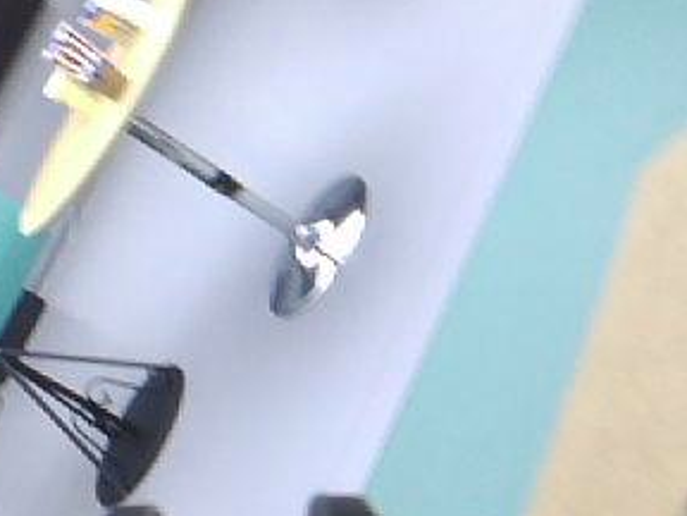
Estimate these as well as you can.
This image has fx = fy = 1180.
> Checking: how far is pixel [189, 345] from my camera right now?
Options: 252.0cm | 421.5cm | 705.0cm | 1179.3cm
421.5cm
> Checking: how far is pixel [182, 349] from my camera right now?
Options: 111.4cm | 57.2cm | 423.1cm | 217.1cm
423.1cm
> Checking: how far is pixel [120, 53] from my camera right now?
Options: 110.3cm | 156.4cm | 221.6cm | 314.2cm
314.2cm
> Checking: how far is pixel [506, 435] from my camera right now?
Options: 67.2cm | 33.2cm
67.2cm
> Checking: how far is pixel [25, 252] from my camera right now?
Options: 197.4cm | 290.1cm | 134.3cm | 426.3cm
426.3cm
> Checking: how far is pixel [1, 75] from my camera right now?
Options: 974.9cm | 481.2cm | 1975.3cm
481.2cm
